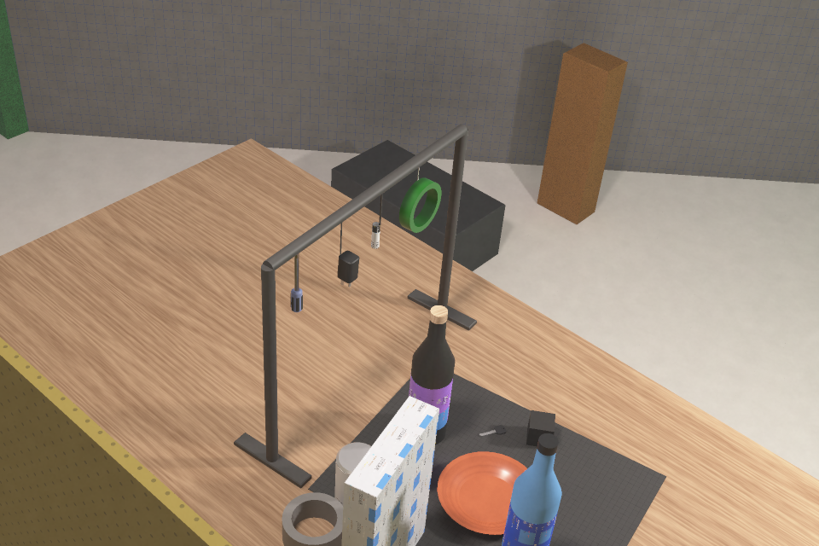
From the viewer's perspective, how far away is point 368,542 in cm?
153.5

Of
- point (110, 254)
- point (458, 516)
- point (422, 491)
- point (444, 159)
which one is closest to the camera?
point (422, 491)

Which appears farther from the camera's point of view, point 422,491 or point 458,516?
point 458,516

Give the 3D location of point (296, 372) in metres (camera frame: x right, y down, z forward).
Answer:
(-0.223, 0.196, 2.077)

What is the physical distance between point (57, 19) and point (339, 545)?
2.995 meters

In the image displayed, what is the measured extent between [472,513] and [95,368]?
31.09 inches

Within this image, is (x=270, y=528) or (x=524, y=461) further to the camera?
(x=524, y=461)

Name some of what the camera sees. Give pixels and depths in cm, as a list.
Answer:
- screwdriver (296, 291): 170.7 cm

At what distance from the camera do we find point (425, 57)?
13.579 ft

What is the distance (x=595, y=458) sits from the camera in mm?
1953

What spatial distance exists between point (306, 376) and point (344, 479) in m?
0.350

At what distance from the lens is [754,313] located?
3.786 metres

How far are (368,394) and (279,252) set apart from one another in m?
0.513

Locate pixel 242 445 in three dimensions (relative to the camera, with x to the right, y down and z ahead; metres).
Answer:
(-0.303, 0.313, 1.906)

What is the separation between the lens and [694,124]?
4.311 m

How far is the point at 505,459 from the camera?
1909mm

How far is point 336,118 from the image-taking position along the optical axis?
4319 mm

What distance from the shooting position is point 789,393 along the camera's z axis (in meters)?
3.477
